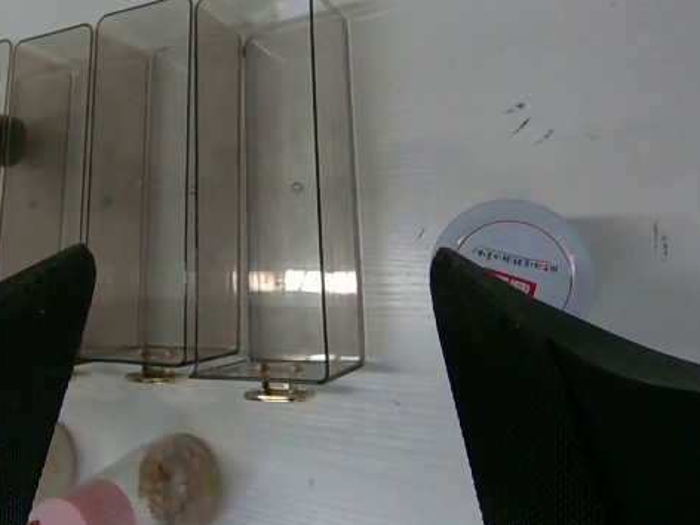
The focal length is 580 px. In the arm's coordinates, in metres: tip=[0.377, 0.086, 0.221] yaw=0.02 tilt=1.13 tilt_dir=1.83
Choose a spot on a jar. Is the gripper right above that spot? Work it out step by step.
Jar: pixel (159, 496)
Where the gripper would land: (438, 285)
Error right in the image ≈ -0.151 m
Error up in the image ≈ -0.119 m
Image right, in the arm's axes = (cos(yaw), sin(yaw)) = (cos(0.02), sin(0.02)) = (1.000, 0.020)
Image up, in the arm's axes = (-sin(yaw), cos(yaw)) = (-0.020, 1.000)
Move = error right * image right + error up * image up = -0.151 * (1.000, 0.020) + (-0.119) * (-0.020, 1.000) = (-0.149, -0.122) m
Goal = tip + move = (0.377, 0.086) + (-0.149, -0.122) = (0.228, -0.036) m
Length of the move = sqrt((-0.149)^2 + (-0.122)^2) = 0.193 m
Lined up (within 0.02 m)? 0.193 >= 0.02, so no
